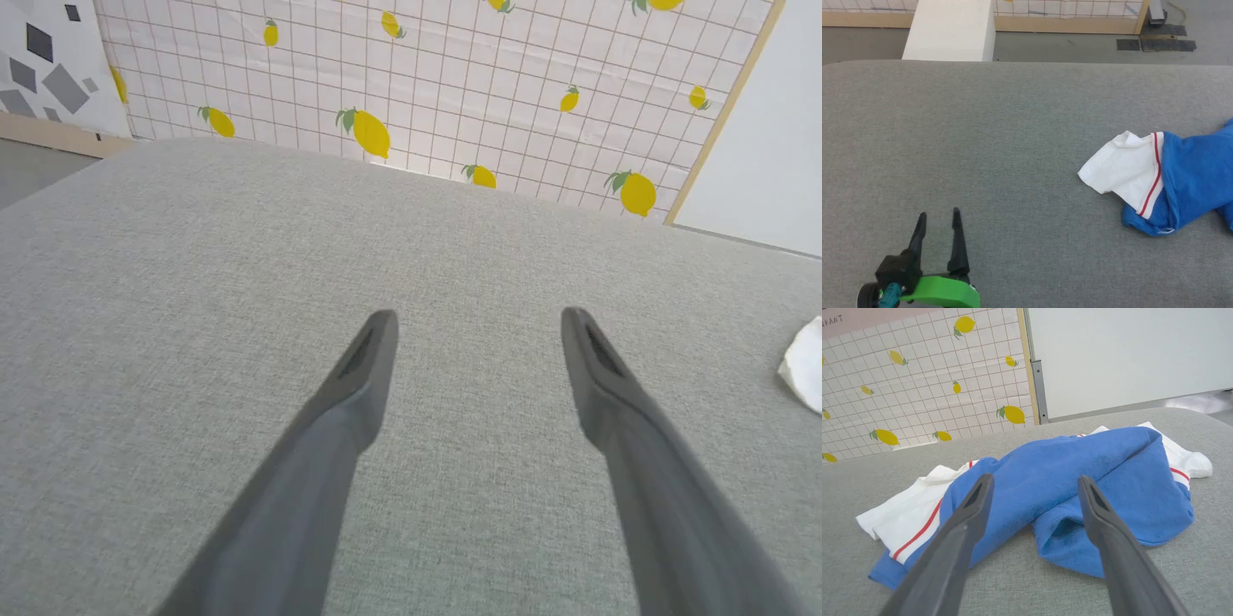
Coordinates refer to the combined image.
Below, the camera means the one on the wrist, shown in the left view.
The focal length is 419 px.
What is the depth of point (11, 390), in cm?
17.2
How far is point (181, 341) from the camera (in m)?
0.204
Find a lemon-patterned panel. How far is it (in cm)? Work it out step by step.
Pixel: (429, 85)
Edges: (128, 110), (729, 110)
Size in the image = 729 − 128 = 601 px
Actual size ≈ 127.1 cm
Depth = focal length × actual size ÷ size in the image = 419 × 127.1 ÷ 601 = 88.6 cm
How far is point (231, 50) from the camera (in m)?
0.820
